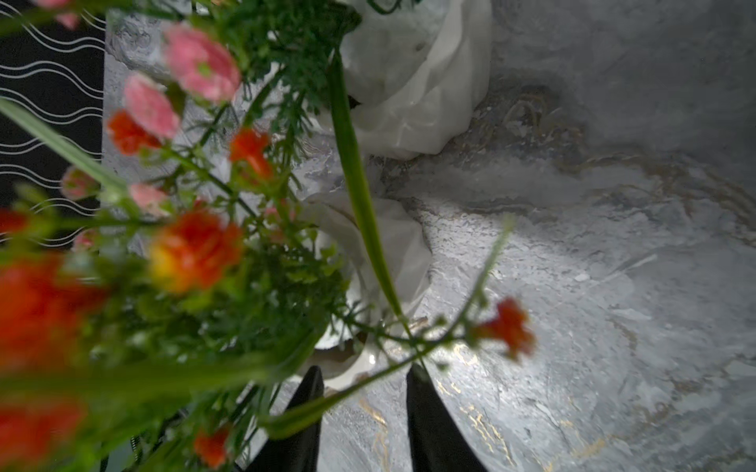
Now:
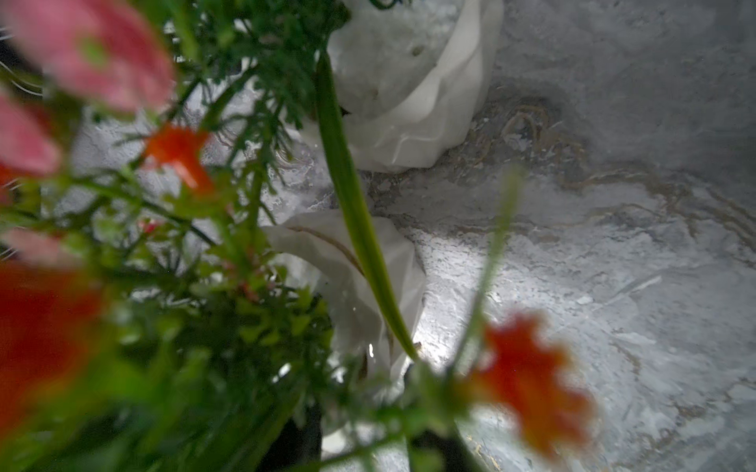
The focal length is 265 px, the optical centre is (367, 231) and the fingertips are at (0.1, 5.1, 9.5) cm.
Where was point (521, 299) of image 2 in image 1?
[521, 277]
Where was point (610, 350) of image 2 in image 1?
[607, 325]
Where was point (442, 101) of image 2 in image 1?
[434, 90]
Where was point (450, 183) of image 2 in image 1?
[455, 168]
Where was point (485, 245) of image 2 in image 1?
[487, 225]
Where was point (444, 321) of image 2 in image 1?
[449, 297]
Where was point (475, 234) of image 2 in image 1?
[478, 215]
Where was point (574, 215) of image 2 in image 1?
[572, 196]
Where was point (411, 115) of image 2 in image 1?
[407, 102]
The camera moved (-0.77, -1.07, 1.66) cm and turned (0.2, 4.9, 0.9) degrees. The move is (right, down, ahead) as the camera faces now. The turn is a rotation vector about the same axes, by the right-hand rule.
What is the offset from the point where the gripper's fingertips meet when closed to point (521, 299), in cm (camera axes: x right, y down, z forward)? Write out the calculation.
Match in image 1: (521, 277)
Lens distortion: small
Without the rotation = (521, 277) rotated by (-0.2, -4.9, -0.9) degrees = (493, 274)
Shift in x = 493 - 521 = -28 px
Pixels from centre = 493 - 367 = 126 px
Depth = (focal length * move right - pixels from centre * move ahead) / shift = (265 * (-0.77) - 126 * 1.66) / (-28) = (-204.05 - 209.16) / (-28) = -413.21 / (-28) = 14.8 cm
Right of the camera ≈ 8.6 cm
Down from the camera ≈ 3.6 cm
Offset = (right, down, depth) - fingertips = (8.6, 3.6, 14.8) - (0.1, 5.1, 9.5) = (8.5, -1.5, 5.3) cm
Would closing now pinch that exact spot? no
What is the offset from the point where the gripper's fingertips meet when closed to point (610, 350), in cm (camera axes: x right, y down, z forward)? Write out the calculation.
Match in image 1: (607, 325)
Lens distortion: small
Without the rotation = (607, 325) rotated by (-0.2, -4.9, -0.9) degrees = (570, 316)
Shift in x = 570 - 610 = -40 px
Pixels from centre = 570 - 367 = 203 px
Depth = (focal length * move right - pixels from centre * move ahead) / shift = (265 * (-0.77) - 203 * 1.66) / (-40) = (-204.05 - 336.98) / (-40) = -541.03 / (-40) = 13.5 cm
Right of the camera ≈ 12.4 cm
Down from the camera ≈ 5.7 cm
Offset = (right, down, depth) - fingertips = (12.4, 5.7, 13.5) - (0.1, 5.1, 9.5) = (12.3, 0.6, 4.0) cm
Would closing now pinch that exact spot? no
